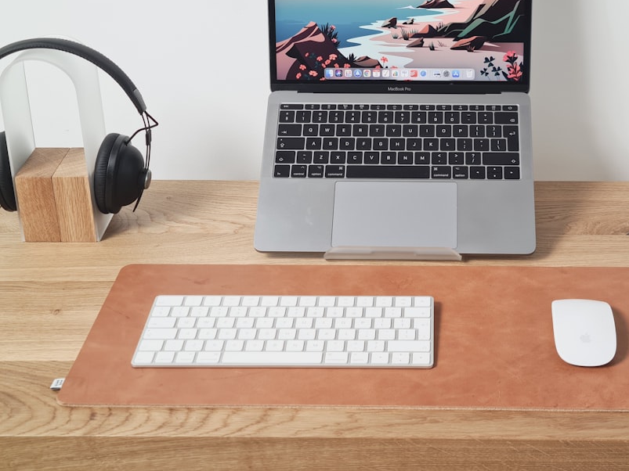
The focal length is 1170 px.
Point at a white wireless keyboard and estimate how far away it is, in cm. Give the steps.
Pixel: (288, 331)
Edges: (142, 333), (431, 331)
Apparent size = √((431 - 142)² + (333 - 331)²) = 289 px
Actual size ≈ 27.7 cm
Distance = focal length · actual size / apparent size = 1170 · 27.7 / 289 = 112.1 cm
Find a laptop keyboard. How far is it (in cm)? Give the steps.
Pixel: (399, 142)
Edges: (279, 139), (518, 142)
Apparent size = √((518 - 279)² + (142 - 139)²) = 239 px
Actual size ≈ 26.8 cm
Distance = focal length · actual size / apparent size = 1170 · 26.8 / 239 = 131.2 cm
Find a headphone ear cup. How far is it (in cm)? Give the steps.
Pixel: (117, 174)
Edges: (113, 213), (121, 134)
Apparent size = √((121 - 113)² + (213 - 134)²) = 79 px
Actual size ≈ 8.7 cm
Distance = focal length · actual size / apparent size = 1170 · 8.7 / 79 = 128.8 cm
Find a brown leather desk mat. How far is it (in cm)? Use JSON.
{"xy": [467, 340], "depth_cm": 111.7}
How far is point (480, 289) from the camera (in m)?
1.189
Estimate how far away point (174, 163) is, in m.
1.488
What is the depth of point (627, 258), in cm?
124.3
